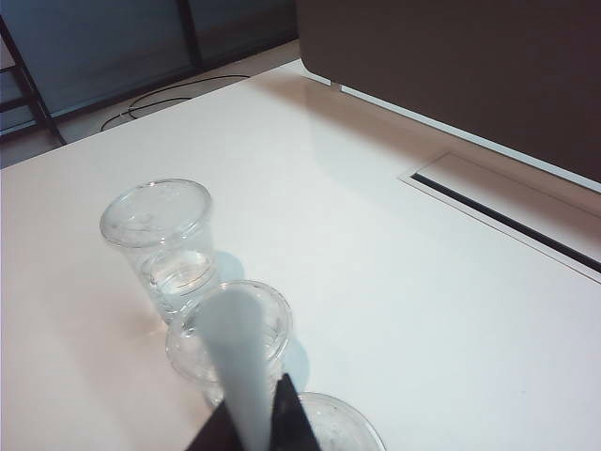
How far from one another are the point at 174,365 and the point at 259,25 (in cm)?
317.5

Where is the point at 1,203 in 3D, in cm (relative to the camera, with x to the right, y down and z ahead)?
(-47.4, -3.2, 66.7)

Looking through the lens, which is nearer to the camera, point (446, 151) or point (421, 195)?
point (421, 195)

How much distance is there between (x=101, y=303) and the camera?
49.2 centimetres

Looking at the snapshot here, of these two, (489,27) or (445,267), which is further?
(489,27)

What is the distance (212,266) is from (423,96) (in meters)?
0.483

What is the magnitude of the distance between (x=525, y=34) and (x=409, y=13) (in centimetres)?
18.2

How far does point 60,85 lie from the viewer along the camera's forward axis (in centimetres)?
245.2

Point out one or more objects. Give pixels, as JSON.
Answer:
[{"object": "blurred straw", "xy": [239, 366]}]

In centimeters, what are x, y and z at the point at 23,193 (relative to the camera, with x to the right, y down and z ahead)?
(-45.0, -5.0, 68.3)

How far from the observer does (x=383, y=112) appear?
0.795 metres

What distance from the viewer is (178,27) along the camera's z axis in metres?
2.731

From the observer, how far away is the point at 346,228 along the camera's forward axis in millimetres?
557

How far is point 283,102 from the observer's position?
865 millimetres

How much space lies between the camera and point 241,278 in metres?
0.504

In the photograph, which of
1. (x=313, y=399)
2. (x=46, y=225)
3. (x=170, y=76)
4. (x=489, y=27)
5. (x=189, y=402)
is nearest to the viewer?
(x=313, y=399)

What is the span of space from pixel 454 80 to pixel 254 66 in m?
2.515

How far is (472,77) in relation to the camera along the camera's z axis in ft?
2.046
